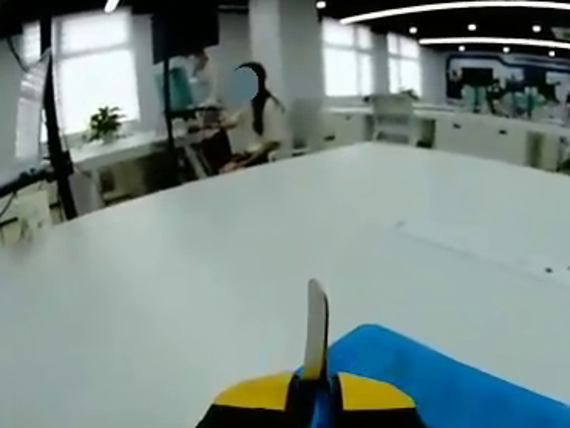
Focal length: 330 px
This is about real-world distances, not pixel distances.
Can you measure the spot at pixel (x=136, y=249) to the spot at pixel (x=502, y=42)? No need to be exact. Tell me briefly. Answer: It's about 6305 millimetres.
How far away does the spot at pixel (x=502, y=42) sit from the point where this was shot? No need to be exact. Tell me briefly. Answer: The depth is 4218 millimetres.
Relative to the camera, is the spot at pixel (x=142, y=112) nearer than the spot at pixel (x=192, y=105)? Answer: no
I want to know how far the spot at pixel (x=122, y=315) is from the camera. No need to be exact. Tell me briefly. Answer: The spot at pixel (x=122, y=315) sits about 270 millimetres away.
